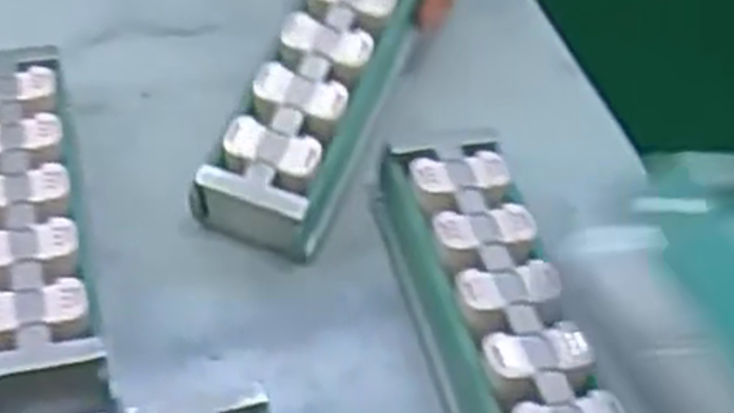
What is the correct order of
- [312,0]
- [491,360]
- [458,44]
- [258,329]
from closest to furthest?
[491,360]
[258,329]
[312,0]
[458,44]

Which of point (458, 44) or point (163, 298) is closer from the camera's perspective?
point (163, 298)

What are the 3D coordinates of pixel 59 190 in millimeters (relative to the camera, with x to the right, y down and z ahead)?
(-135, -7, 474)

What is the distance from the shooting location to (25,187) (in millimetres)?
474

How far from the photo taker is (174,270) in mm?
510

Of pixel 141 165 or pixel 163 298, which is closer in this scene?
pixel 163 298

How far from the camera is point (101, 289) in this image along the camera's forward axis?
0.49 m

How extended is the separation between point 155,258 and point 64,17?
0.22m

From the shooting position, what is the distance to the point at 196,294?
0.50 m

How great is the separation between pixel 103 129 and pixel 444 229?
198mm

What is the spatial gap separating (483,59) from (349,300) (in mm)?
190

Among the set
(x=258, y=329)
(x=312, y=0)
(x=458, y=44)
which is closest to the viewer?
(x=258, y=329)

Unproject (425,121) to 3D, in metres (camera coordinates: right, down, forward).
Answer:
(0.031, -0.046, 0.592)

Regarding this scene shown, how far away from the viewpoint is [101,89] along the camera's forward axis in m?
0.58

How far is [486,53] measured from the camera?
2.087ft

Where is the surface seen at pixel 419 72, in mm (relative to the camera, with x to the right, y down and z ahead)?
(29, -76, 621)

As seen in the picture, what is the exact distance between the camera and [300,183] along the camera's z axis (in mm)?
499

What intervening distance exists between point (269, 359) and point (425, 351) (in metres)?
0.07

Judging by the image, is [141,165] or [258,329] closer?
[258,329]

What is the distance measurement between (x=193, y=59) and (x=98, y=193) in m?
0.11

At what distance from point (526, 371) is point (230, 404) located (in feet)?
0.38

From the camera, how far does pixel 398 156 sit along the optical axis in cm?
51.9

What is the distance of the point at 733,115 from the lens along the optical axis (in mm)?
1013
